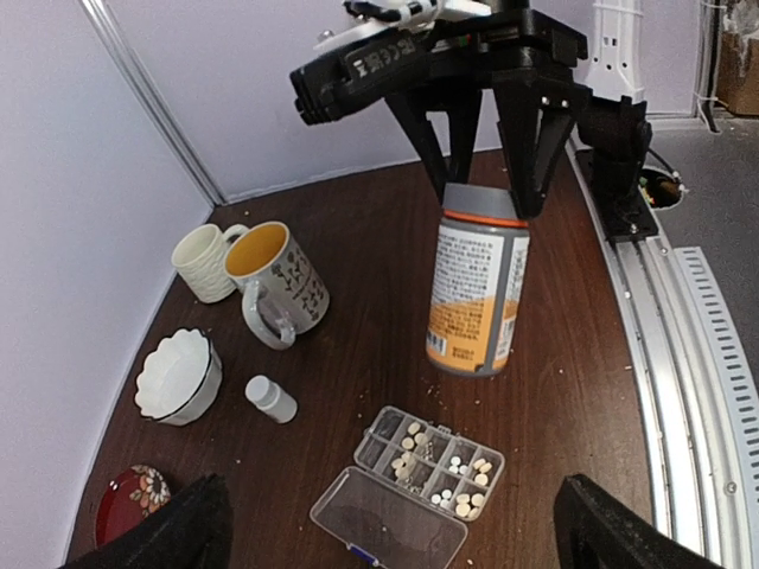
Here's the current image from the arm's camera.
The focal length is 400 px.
Measured end to end, the bottle at (483, 240) is approximately 103 millimetres.
Side to side, the width of the bottle at (483, 240) is about 48 millimetres.
In this photo, of the bottle at (483, 240) and the pill box, the one closer to the camera is the bottle.
The span of the mug at (286, 296) along its longest direction is 138 millimetres.
